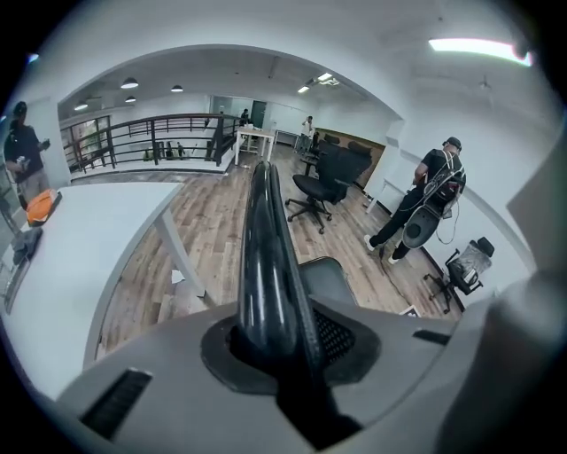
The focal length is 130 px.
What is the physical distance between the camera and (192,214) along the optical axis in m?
1.32

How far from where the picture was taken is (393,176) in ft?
8.14

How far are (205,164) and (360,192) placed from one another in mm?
3780

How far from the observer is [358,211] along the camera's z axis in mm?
2365

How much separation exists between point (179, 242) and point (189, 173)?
2.29 meters

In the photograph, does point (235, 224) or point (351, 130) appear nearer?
point (235, 224)

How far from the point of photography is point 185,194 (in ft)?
5.08

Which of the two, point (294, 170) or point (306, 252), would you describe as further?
point (294, 170)

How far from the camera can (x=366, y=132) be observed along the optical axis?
10.264 feet

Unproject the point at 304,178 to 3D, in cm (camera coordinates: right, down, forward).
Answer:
(23.7, -59.7, 152.3)

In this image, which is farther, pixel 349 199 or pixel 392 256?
pixel 349 199

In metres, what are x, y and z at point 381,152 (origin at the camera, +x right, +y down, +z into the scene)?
(2.537, -1.990, 2.775)

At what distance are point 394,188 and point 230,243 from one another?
2517 millimetres

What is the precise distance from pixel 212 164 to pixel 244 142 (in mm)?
3127

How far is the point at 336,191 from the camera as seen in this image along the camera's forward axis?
4.552ft

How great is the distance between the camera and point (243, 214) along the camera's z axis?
1.51 metres

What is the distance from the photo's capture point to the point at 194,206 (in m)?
1.43
